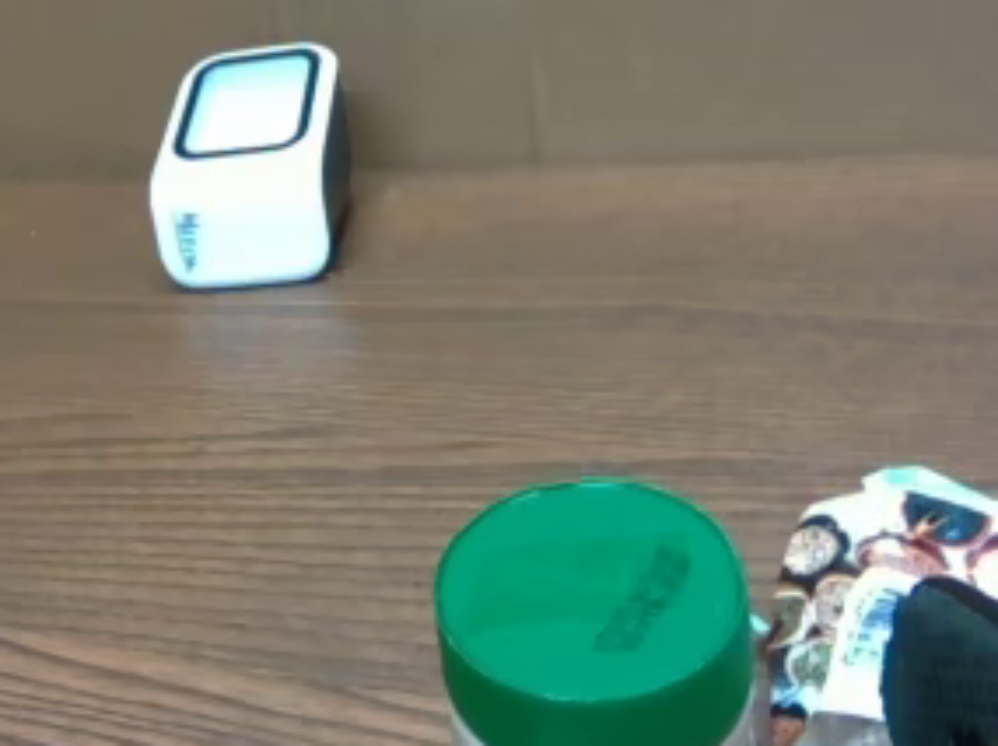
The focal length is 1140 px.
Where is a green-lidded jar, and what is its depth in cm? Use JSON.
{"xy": [593, 639], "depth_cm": 22.4}
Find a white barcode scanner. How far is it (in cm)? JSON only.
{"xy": [253, 162], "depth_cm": 55.7}
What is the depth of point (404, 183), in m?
0.658
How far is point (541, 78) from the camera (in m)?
0.621
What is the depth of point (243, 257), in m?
0.566
